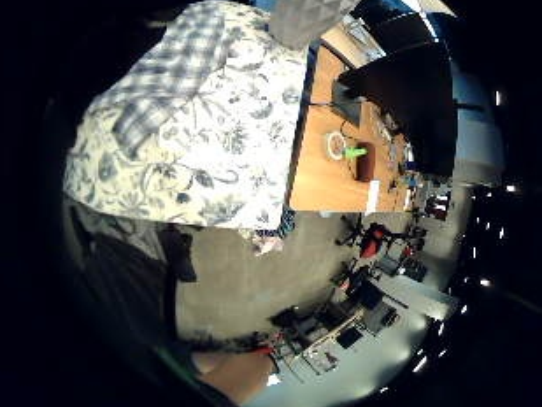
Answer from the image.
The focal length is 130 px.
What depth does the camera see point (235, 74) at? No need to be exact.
~24 centimetres.

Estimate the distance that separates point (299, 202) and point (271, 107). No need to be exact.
~33 centimetres.

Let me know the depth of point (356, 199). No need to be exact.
~64 centimetres.

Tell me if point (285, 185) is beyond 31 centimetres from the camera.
Yep.

